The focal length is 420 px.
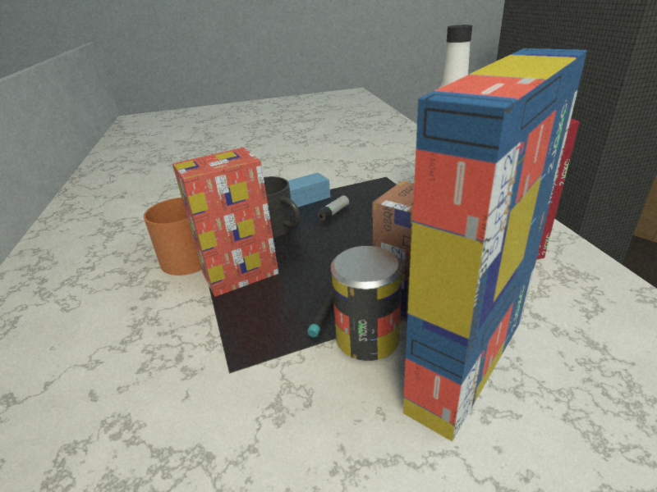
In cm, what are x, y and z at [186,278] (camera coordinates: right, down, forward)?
(-21.3, 4.8, 62.6)

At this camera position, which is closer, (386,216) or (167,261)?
(386,216)

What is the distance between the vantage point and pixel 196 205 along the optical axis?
1.668 ft

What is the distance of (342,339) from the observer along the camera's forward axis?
0.461 meters

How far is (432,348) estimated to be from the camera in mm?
341

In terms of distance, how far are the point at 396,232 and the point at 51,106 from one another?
0.944 metres

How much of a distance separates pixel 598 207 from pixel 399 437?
1.582 meters

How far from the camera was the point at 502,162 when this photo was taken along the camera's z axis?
0.810 ft

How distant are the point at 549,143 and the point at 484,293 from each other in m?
0.136

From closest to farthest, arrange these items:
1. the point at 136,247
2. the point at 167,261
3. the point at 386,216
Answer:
1. the point at 386,216
2. the point at 167,261
3. the point at 136,247

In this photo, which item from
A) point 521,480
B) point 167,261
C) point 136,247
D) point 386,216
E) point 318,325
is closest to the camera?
point 521,480

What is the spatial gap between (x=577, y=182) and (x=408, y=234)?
1466 mm

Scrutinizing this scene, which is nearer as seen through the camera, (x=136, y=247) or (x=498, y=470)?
(x=498, y=470)

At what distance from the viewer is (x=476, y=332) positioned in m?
0.327

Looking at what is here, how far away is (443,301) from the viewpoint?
12.22 inches

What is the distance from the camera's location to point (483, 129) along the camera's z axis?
0.767 feet

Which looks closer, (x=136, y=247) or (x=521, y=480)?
(x=521, y=480)

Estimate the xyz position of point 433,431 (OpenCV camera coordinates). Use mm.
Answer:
(98, 174, 391)

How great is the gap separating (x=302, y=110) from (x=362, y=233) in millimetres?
843

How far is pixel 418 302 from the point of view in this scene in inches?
12.88

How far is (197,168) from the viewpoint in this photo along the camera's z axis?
0.512m

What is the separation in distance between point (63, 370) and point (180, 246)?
208 mm

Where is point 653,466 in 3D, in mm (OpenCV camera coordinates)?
(273, 185, 352)
